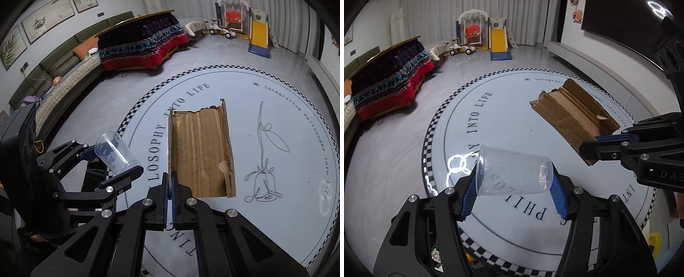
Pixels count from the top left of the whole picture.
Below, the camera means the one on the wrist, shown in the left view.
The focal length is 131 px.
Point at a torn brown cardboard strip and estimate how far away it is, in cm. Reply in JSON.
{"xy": [202, 153], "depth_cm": 11.8}
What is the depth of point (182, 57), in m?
1.421
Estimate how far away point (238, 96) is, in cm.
34.3
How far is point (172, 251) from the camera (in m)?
0.186
